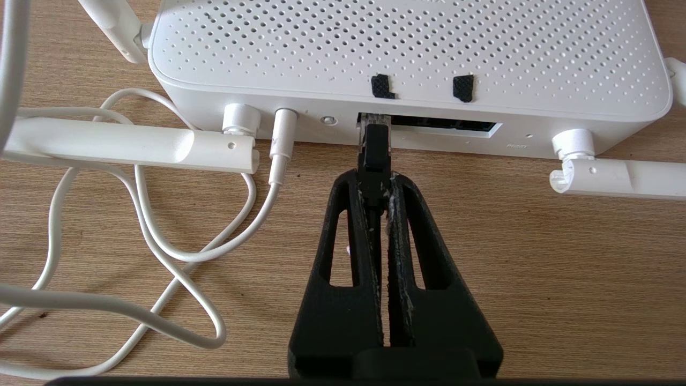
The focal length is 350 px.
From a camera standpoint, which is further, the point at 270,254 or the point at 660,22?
the point at 660,22

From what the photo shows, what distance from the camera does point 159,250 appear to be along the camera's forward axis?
5.15 inches

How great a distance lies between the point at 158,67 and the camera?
0.123 meters

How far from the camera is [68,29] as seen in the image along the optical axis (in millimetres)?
166

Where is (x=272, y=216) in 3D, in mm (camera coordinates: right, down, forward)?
(-28, 8, 142)

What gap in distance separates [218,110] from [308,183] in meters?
0.045

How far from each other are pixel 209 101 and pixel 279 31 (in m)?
0.036

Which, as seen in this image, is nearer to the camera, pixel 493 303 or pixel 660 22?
pixel 493 303

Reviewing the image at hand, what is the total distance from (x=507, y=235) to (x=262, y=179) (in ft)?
0.346

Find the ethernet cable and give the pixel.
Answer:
(375,150)

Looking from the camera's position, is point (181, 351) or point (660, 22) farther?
point (660, 22)

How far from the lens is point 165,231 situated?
0.454 ft

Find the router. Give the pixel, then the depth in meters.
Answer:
(407,48), 0.131 meters

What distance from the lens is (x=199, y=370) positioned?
12.4 centimetres

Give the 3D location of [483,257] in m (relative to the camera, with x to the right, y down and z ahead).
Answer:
(0.058, 0.025, 0.143)

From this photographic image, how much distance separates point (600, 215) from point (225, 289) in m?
0.160

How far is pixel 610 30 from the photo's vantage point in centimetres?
13.8

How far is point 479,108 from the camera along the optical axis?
0.126 metres

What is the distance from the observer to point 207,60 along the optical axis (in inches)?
4.89
